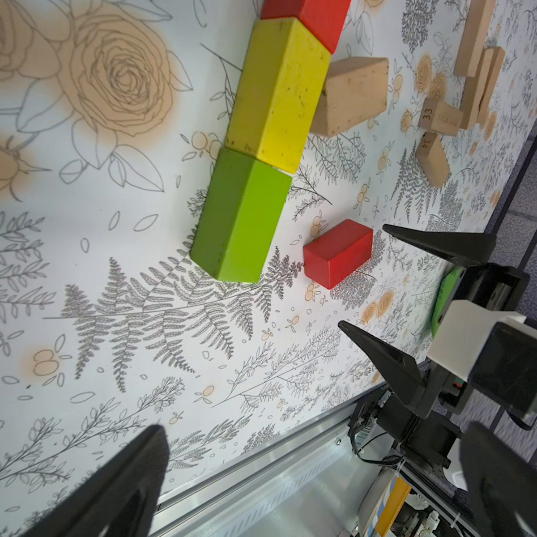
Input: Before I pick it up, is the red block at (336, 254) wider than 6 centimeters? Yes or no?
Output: No
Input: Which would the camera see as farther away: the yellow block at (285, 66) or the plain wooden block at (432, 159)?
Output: The plain wooden block
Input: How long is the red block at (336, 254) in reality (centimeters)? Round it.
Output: 6 centimeters
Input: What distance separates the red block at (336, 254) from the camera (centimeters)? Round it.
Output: 23 centimeters
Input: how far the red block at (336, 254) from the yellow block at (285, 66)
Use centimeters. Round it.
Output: 13 centimeters
